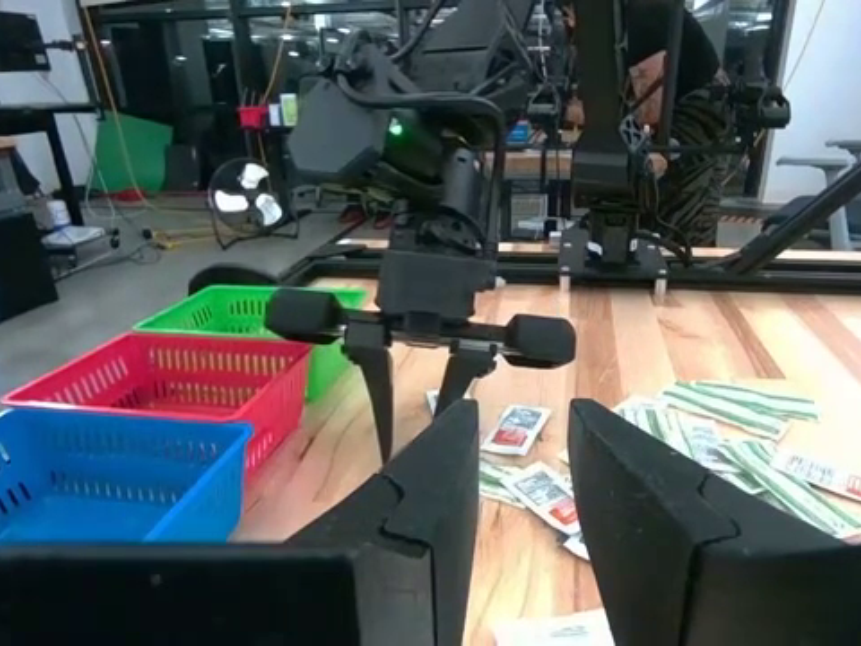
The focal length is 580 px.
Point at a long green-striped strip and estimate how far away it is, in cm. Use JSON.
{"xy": [682, 397], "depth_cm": 43.7}
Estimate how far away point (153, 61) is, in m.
4.219
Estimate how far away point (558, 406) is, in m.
0.431
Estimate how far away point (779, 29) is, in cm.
334.2
